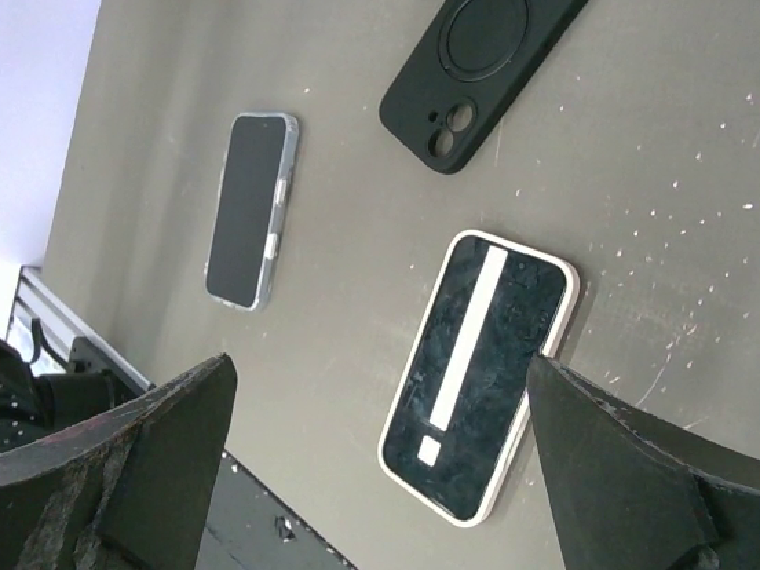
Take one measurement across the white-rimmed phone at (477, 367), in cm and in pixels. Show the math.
True size ≈ 15.1 cm
Edges: (427, 505), (522, 245)
Apparent size = √((522 - 427)² + (505 - 245)²) = 277 px
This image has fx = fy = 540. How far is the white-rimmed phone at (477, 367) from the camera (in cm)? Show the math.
Depth = focal length × true size / apparent size = 540 × 15.1 / 277 = 29.4 cm
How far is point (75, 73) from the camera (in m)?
0.66
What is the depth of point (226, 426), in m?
0.14
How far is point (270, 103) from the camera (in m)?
0.42
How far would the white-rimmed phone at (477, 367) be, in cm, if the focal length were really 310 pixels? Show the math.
Depth = focal length × true size / apparent size = 310 × 15.1 / 277 = 16.9 cm
